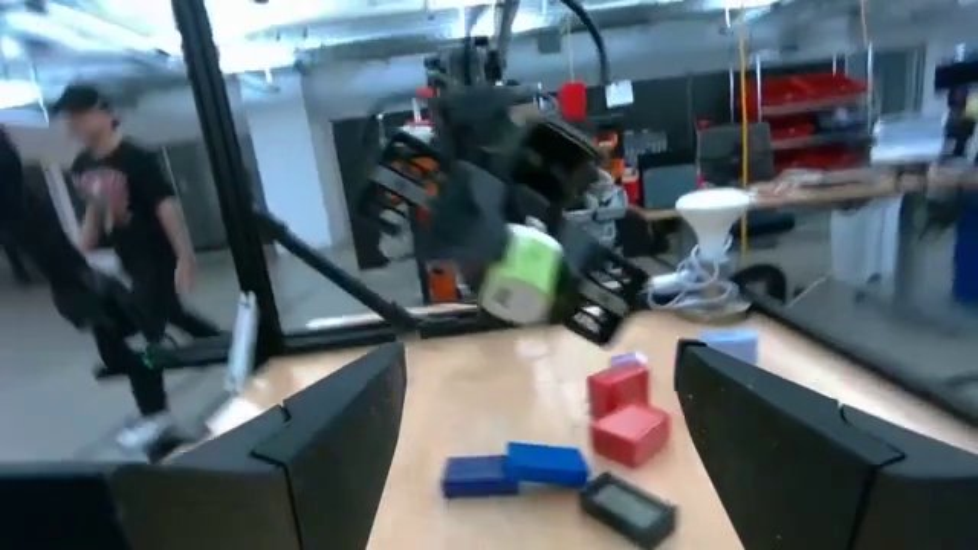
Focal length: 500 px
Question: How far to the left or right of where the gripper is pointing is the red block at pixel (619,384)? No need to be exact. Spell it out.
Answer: Right eleven centimetres.

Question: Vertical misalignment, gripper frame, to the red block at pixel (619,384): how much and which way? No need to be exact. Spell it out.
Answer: Down twenty centimetres.

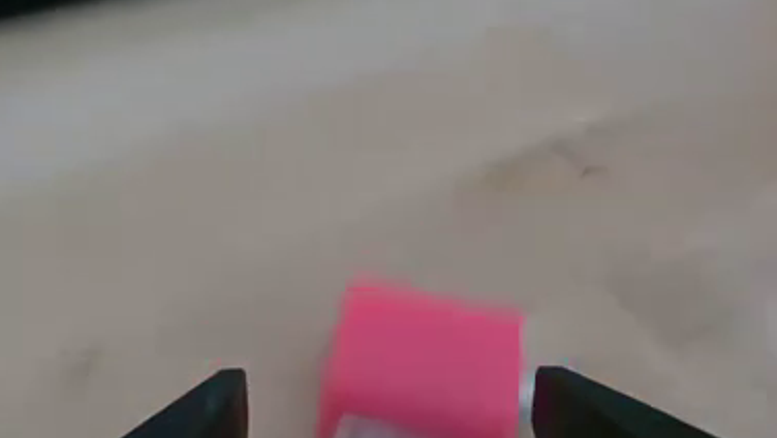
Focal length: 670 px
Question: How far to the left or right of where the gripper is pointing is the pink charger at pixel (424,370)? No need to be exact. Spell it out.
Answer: Right one centimetre.

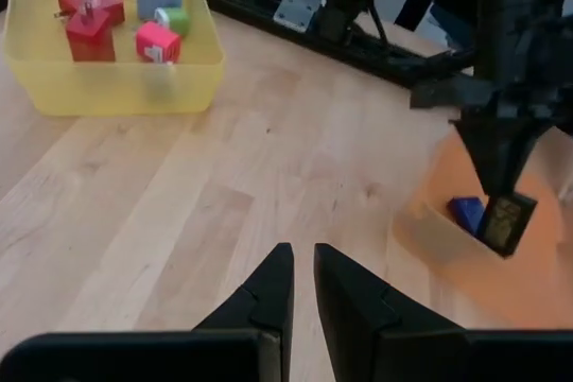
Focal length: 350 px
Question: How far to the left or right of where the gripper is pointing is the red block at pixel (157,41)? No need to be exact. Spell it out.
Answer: Left thirteen centimetres.

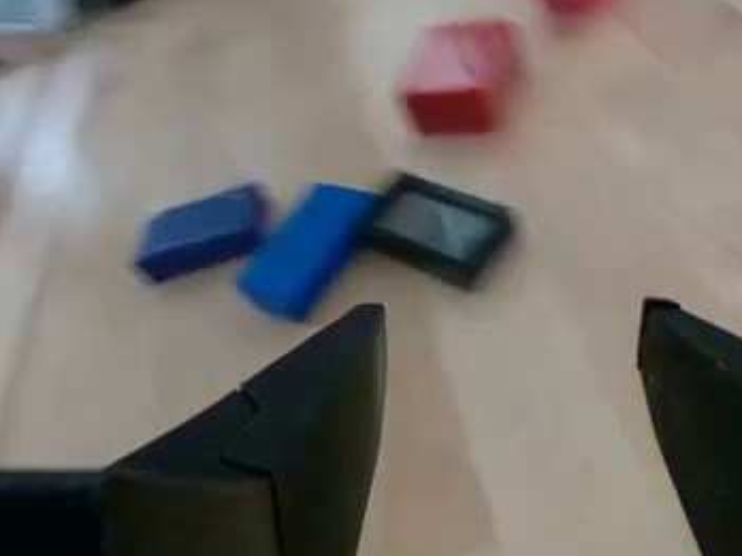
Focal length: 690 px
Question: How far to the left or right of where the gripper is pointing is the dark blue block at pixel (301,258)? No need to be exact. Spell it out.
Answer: Left seven centimetres.

